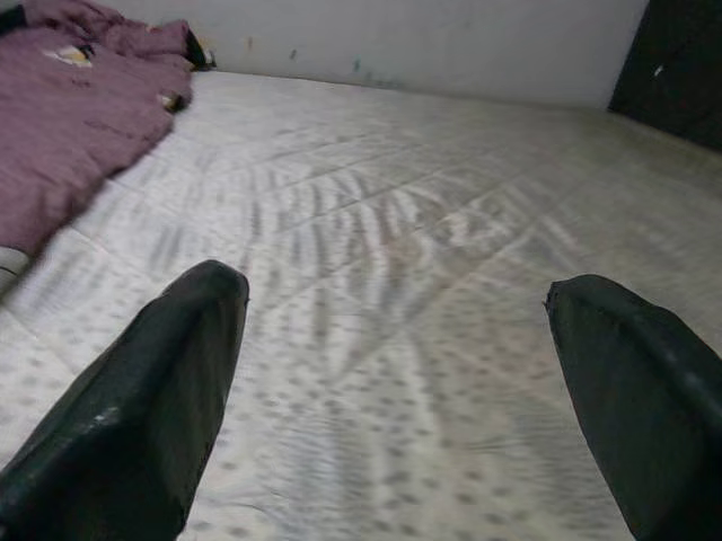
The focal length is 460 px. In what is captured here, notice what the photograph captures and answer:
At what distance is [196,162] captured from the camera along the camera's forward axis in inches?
25.51

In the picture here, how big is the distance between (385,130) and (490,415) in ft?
2.382

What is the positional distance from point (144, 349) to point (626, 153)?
3.937 ft

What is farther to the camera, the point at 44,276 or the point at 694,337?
the point at 44,276

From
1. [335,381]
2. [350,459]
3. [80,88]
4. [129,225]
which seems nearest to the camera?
[350,459]

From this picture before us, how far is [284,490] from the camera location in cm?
24.6

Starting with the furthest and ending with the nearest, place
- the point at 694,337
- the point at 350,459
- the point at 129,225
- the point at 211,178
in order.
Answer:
1. the point at 211,178
2. the point at 129,225
3. the point at 350,459
4. the point at 694,337

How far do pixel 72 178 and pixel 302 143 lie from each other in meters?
0.377

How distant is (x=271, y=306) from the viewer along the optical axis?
0.386 metres

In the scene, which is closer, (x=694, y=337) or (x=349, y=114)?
(x=694, y=337)

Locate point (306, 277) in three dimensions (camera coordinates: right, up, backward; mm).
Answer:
(-53, -12, -429)

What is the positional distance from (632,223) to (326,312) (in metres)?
0.510

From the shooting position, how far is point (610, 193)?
77.1 centimetres

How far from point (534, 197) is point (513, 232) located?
0.159 metres

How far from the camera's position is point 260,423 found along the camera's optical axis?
283 millimetres

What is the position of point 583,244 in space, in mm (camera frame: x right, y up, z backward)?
(279, 26, -575)

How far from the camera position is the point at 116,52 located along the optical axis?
41.90 inches

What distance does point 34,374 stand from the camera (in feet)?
0.946

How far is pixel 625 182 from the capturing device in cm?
84.6

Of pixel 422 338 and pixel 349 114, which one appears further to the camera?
pixel 349 114

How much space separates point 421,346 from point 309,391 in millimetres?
100

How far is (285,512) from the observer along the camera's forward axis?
0.775 ft

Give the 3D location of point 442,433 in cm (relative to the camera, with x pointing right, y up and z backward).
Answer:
(5.1, -10.8, -29.2)
